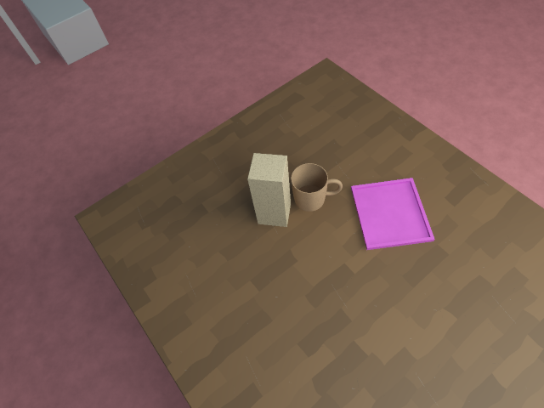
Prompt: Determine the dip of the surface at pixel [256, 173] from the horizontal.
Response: roughly 0°

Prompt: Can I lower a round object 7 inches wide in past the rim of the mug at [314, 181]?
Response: no

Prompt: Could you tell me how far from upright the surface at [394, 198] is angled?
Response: roughly 90°

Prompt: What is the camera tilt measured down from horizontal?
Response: roughly 58°

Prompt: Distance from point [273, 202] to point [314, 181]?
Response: roughly 7 inches

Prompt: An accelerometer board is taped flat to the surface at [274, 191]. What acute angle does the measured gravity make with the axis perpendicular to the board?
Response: roughly 90°

